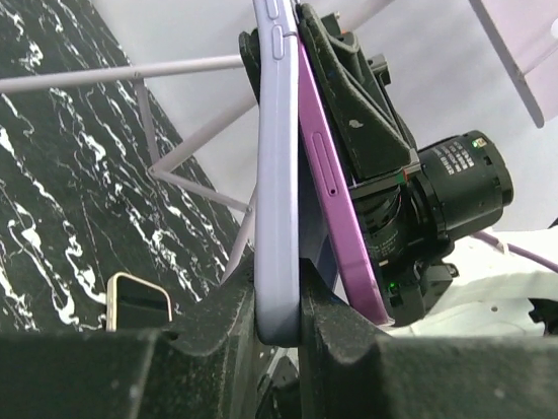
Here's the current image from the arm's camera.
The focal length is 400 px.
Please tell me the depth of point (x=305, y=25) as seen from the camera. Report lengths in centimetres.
12.1
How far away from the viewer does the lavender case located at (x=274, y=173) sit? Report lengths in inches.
4.2
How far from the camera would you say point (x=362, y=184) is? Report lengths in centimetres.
17.3
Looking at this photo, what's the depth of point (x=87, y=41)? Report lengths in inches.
25.6
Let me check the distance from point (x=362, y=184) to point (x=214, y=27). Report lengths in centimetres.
66.4
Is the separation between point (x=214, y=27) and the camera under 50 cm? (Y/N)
N.
